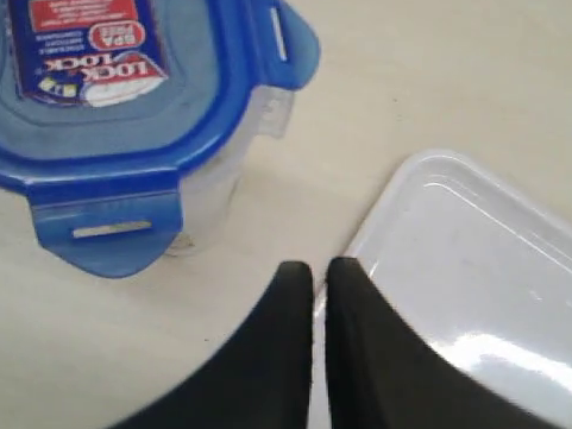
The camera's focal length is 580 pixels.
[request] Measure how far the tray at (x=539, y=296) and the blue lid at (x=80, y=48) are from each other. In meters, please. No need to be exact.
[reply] About 0.30 m.
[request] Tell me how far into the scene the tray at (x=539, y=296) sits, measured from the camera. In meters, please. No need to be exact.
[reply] About 0.34 m.
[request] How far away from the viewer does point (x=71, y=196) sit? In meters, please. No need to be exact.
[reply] About 0.14 m.
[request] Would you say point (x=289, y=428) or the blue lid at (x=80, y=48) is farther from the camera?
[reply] The blue lid at (x=80, y=48).
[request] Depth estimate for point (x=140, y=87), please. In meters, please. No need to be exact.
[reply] About 0.14 m.
